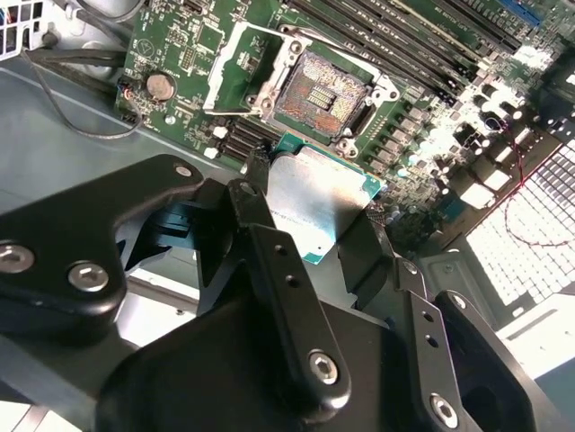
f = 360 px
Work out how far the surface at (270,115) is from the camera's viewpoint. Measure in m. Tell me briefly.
Approximately 0.284 m.

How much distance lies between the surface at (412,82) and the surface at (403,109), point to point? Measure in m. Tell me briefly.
Best guess: 0.021 m.

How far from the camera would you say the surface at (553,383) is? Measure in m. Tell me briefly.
Depth: 0.537 m.

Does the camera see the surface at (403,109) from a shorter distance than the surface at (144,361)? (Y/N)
N

